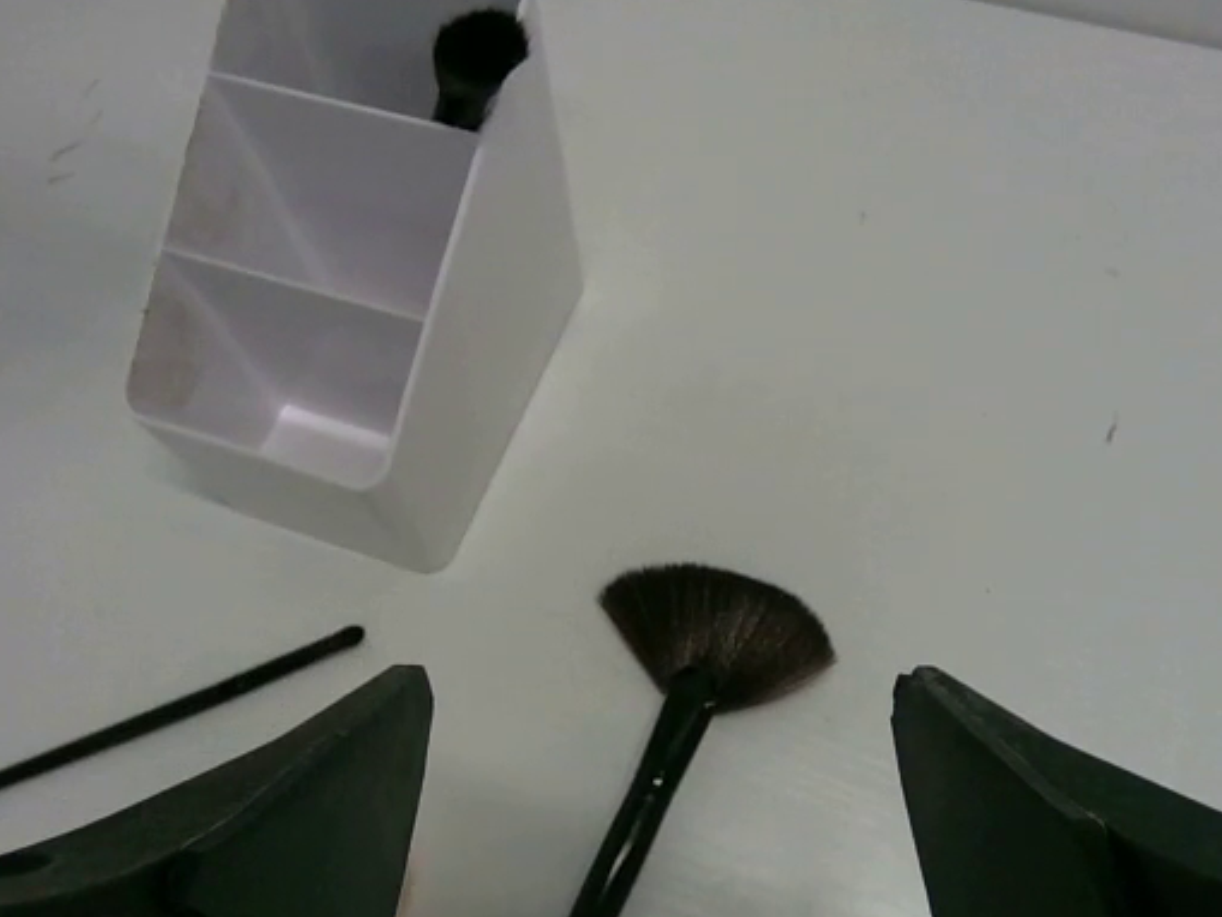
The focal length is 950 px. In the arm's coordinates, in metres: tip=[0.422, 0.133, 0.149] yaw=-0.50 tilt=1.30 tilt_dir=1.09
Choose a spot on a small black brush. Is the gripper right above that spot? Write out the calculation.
Small black brush: at (481, 46)
Going straight down, the gripper lands at: (701, 843)
Offset right in the picture ≈ -0.047 m
Offset up in the picture ≈ 0.175 m
Picture right, in the arm's axes = (cos(yaw), sin(yaw)) = (cos(-0.50), sin(-0.50)) = (0.878, -0.479)
Picture up, in the arm's axes = (-sin(yaw), cos(yaw)) = (0.479, 0.878)
Move = offset right * picture right + offset up * picture up = -0.047 * (0.878, -0.479) + 0.175 * (0.479, 0.878) = (0.043, 0.176) m
Goal = tip + move = (0.422, 0.133) + (0.043, 0.176) = (0.465, 0.309) m
Distance to move = sqrt(0.043^2 + 0.176^2) = 0.181 m
Lined up (within 0.02 m)? 0.181 >= 0.02, so no
